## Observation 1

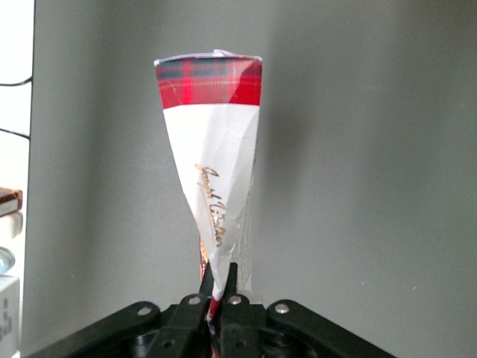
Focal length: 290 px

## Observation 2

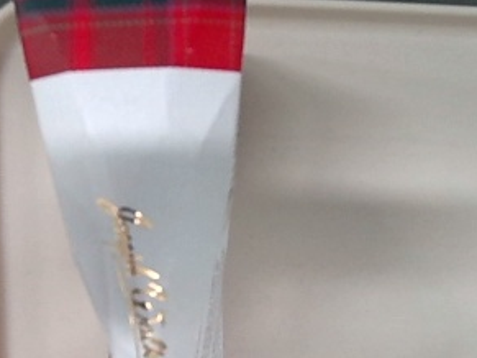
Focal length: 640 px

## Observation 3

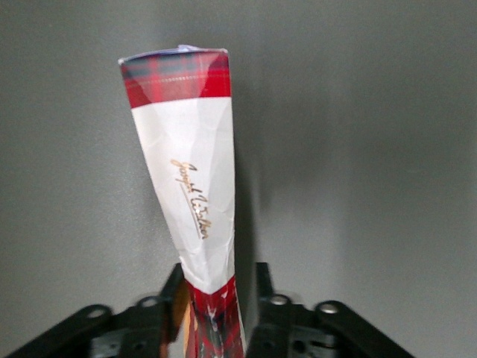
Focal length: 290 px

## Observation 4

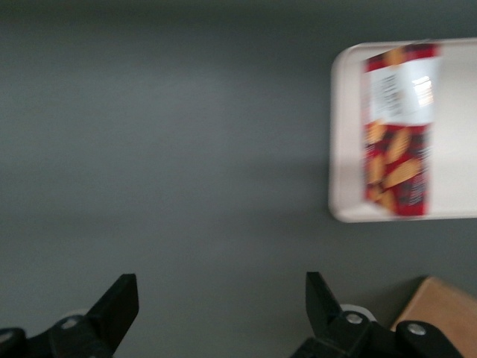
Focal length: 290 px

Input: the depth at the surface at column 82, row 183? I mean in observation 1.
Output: I'd estimate 53.6cm.
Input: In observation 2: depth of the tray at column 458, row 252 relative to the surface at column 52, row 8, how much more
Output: 14.0cm farther.
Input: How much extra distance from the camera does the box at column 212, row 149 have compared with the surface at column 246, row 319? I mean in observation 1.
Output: Estimated 2.4cm.
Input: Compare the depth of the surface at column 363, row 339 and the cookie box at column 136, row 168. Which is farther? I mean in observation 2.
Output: The surface at column 363, row 339 is further.
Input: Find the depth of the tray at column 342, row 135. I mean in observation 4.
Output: 44.8cm or so.
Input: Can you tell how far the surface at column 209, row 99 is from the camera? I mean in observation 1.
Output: It's 12.5cm away.
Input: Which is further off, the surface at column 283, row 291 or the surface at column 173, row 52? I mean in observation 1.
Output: That would be the surface at column 283, row 291.
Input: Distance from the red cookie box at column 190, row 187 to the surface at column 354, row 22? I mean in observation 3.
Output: I'd say 17.7cm.
